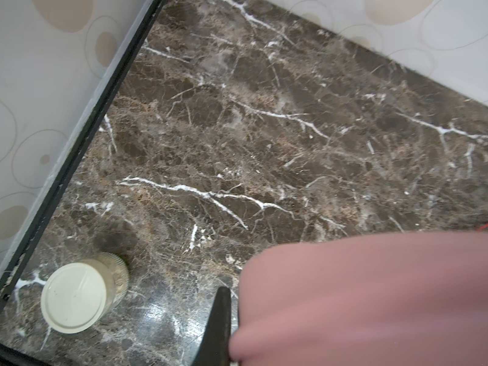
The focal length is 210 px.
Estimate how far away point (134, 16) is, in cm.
43.1
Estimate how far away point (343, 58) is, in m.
0.418
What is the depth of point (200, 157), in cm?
36.8
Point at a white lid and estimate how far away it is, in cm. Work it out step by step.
Position in the image: (75, 288)
Opposite edges: (52, 274), (94, 321)
Span in the image = √((94 − 52)² + (321 − 274)²) = 63 px
True span ≈ 7.7 cm
Distance = focal length × true span / span in the image = 210 × 7.7 / 63 = 25.7 cm
